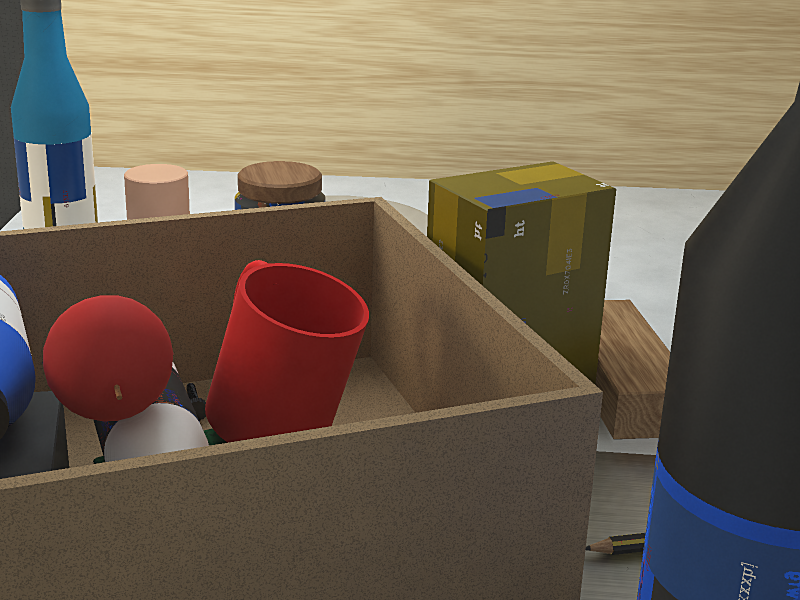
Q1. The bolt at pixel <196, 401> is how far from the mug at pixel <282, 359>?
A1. 14 centimetres

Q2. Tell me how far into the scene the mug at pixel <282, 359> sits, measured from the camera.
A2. 62 centimetres

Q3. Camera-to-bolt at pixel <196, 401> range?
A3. 74 centimetres

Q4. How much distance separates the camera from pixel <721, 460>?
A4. 39 centimetres

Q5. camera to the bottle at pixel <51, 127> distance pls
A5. 91 centimetres

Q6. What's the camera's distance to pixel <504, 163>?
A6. 123 centimetres

